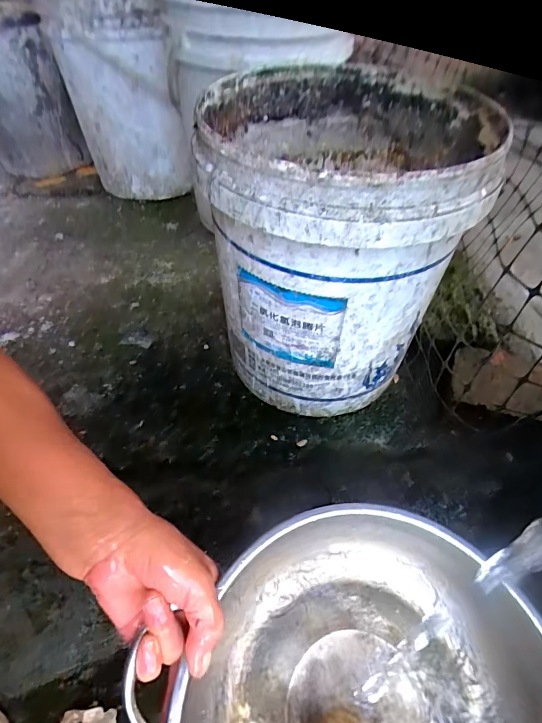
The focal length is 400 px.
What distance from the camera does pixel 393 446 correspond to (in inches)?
20.79

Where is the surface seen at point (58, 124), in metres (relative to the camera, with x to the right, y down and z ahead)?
(-0.520, -0.582, 0.990)

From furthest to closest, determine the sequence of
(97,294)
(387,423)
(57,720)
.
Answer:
1. (97,294)
2. (387,423)
3. (57,720)

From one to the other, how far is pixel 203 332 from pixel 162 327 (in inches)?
2.58

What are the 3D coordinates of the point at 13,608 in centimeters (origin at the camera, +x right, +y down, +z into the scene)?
(-24.3, 23.3, 38.1)

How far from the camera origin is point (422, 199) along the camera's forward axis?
0.307m

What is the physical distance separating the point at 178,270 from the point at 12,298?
293 mm

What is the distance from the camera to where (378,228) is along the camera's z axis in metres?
0.310

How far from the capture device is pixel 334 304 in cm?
39.0

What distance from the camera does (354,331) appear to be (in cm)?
42.1

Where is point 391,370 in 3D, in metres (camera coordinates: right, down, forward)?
(0.155, 0.011, 0.521)

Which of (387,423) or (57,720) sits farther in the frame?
(387,423)

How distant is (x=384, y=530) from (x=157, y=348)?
431 millimetres

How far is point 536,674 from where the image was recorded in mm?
310

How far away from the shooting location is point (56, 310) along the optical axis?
2.260ft

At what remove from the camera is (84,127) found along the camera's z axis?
93.0 cm

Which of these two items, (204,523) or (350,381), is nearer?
(204,523)

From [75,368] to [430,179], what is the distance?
1.750ft

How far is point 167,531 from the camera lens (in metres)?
0.271

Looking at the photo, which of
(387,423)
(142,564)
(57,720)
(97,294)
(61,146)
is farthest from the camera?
(61,146)

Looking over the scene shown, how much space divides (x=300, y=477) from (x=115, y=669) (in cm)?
25.5

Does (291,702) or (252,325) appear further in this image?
(252,325)

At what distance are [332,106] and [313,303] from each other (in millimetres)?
299
